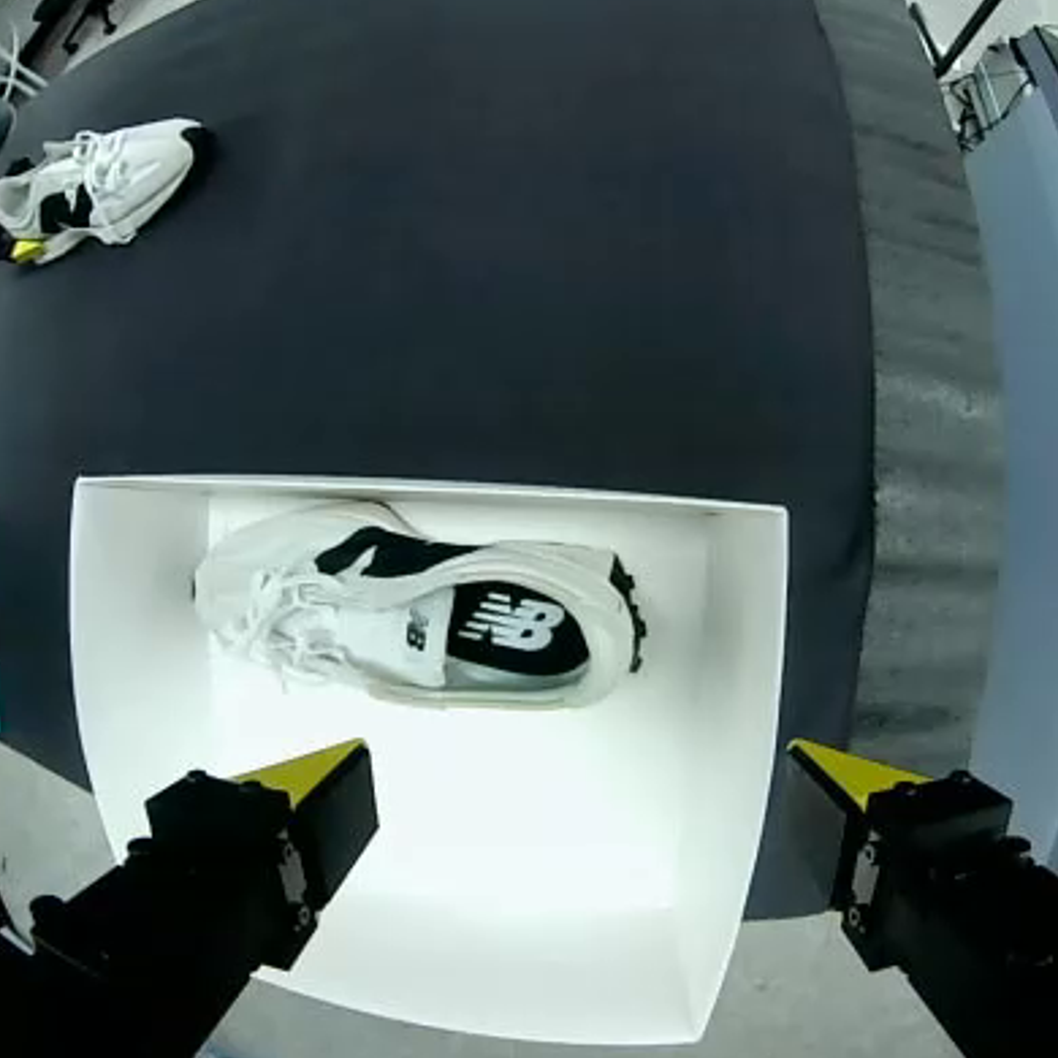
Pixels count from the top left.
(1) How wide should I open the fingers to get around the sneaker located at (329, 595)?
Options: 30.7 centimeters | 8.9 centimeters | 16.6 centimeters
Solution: 8.9 centimeters
